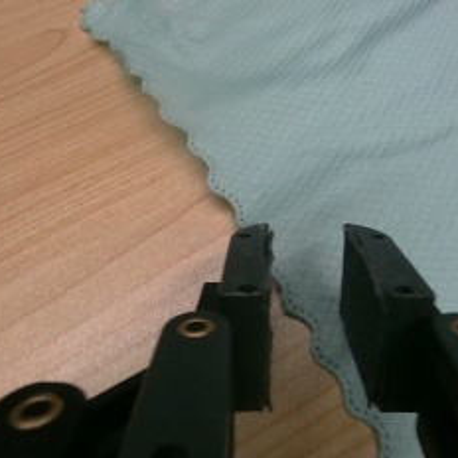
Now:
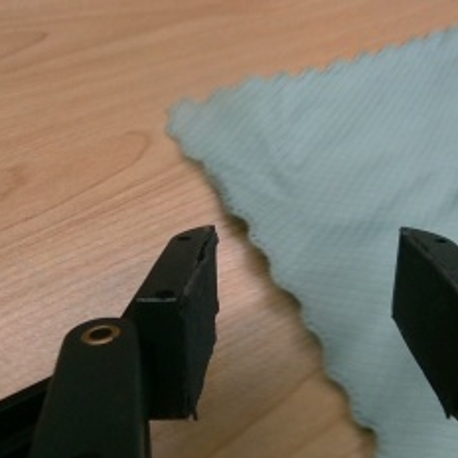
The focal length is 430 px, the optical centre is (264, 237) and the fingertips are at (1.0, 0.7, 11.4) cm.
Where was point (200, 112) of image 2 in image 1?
[113, 7]
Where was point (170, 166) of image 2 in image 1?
[83, 53]
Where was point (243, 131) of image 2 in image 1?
[150, 15]
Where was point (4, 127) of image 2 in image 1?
out of view
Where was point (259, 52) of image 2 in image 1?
out of view
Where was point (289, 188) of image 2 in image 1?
[191, 57]
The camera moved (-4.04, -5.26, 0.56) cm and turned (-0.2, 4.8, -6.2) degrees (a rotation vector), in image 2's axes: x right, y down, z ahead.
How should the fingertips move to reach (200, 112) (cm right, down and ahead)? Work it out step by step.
Same point in image 1: (113, 7)
Lens distortion: small
With the camera's turn undone = (113, 7) rotated by (0.2, -4.8, 6.2) degrees = (98, -20)
Shift in y = -20 - 112 = -132 px
Pixels from centre = -20 - 237 = -257 px
Depth = (focal length * move down - pixels from centre * move ahead) / shift = (430 * (-5.26) - (-257) * 0.56) / (-132) = (-2261.8 - (-143.92)) / (-132) = -2117.88 / (-132) = 16.0 cm
Right of the camera = (x - centre x) * depth / focal length = (200 - 264) * 16.0 / 430 = -2.4 cm
Down from the camera = (y - centre y) * depth / focal length = (112 - 237) * 16.0 / 430 = -4.7 cm
From the fingertips = (right, down, depth) - fingertips = (-2.4, -4.7, 16.0) - (1.0, 0.7, 11.4) = (-3.4, -5.4, 4.6) cm
Is that point where the fingertips would close? no
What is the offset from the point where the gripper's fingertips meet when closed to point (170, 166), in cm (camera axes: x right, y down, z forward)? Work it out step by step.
Same point in image 1: (83, 53)
Lens distortion: small
With the camera's turn undone = (83, 53) rotated by (0.2, -4.8, 6.2) degrees = (61, 23)
Shift in y = 23 - 166 = -143 px
Pixels from centre = 23 - 237 = -214 px
Depth = (focal length * move down - pixels from centre * move ahead) / shift = (430 * (-5.26) - (-214) * 0.56) / (-143) = (-2261.8 - (-119.84)) / (-143) = -2141.96 / (-143) = 15.0 cm
Right of the camera = (x - centre x) * depth / focal length = (170 - 264) * 15.0 / 430 = -3.3 cm
Down from the camera = (y - centre y) * depth / focal length = (166 - 237) * 15.0 / 430 = -2.5 cm
From the fingertips = (right, down, depth) - fingertips = (-3.3, -2.5, 15.0) - (1.0, 0.7, 11.4) = (-4.3, -3.2, 3.6) cm
Is that point where the fingertips would close? no
